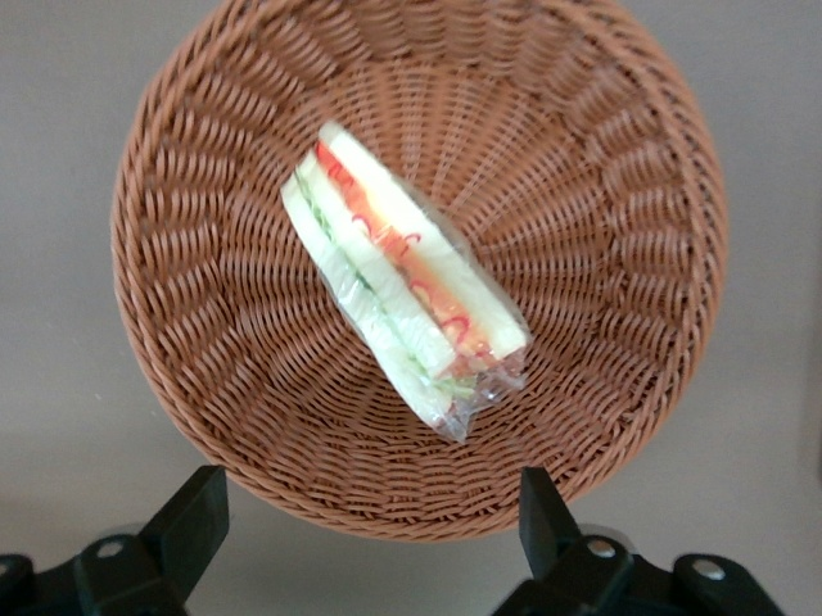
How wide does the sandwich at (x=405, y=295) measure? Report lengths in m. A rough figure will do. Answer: 0.05 m.
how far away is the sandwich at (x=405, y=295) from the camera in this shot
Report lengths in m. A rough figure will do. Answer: 0.19 m.
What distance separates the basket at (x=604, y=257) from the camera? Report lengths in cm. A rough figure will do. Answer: 27 cm.
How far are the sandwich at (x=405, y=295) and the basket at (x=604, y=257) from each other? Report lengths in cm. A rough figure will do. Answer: 14 cm.
